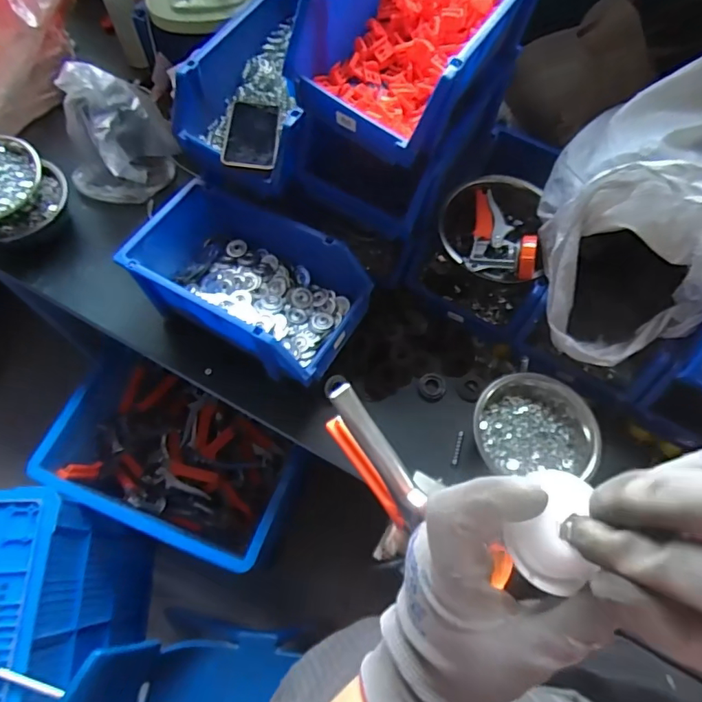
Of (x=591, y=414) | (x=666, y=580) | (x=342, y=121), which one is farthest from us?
(x=591, y=414)

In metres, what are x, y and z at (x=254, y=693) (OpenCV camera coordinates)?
(-0.175, 0.618, 0.874)

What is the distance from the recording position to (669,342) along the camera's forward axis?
0.710 meters

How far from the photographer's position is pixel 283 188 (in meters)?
0.724

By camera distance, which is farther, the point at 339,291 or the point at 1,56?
the point at 1,56

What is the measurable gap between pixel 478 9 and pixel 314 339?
504mm

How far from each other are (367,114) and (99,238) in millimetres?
599

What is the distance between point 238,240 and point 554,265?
1.660 feet

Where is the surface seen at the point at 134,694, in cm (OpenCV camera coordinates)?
(-35.3, 56.0, 78.7)

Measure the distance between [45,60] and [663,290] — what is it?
1.188 m

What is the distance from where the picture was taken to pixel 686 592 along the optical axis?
163 millimetres

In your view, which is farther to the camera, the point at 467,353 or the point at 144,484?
the point at 144,484

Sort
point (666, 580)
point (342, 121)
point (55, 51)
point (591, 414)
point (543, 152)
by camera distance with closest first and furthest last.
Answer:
point (666, 580), point (342, 121), point (591, 414), point (543, 152), point (55, 51)

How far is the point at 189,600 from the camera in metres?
1.269

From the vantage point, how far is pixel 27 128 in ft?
3.063

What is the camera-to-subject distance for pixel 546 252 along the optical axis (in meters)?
0.707

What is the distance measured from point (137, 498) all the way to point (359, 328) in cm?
70.7

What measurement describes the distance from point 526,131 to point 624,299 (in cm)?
34.7

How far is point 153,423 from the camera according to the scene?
1.147m

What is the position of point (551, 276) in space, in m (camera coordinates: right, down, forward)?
(0.285, -0.106, 0.695)

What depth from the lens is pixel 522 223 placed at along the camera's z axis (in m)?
0.830

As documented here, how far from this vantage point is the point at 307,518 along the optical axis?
1304 millimetres
